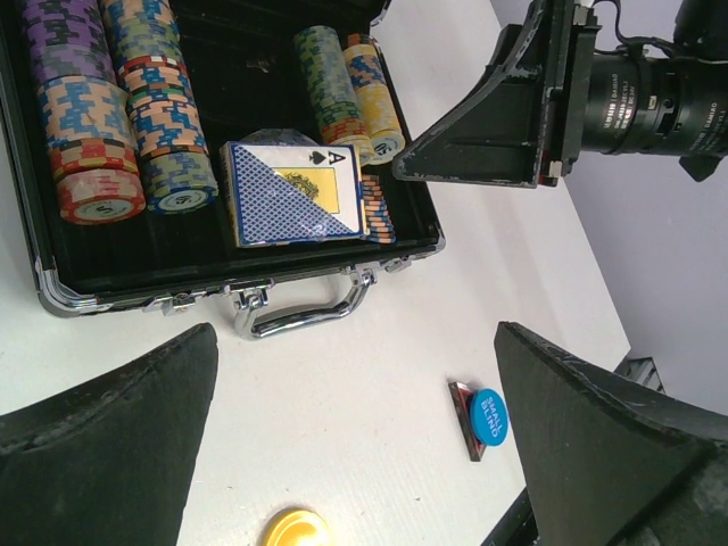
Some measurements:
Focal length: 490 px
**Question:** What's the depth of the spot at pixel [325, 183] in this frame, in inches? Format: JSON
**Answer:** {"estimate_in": 13.0}

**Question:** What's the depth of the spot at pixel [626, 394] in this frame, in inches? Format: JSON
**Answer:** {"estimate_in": 3.5}

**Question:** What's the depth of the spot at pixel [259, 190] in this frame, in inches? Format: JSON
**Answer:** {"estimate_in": 12.0}

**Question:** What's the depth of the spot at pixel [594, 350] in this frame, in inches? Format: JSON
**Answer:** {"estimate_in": 25.5}

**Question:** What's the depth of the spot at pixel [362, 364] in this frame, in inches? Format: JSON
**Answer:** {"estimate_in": 14.6}

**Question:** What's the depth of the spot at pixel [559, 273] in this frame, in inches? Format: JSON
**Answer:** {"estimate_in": 25.3}

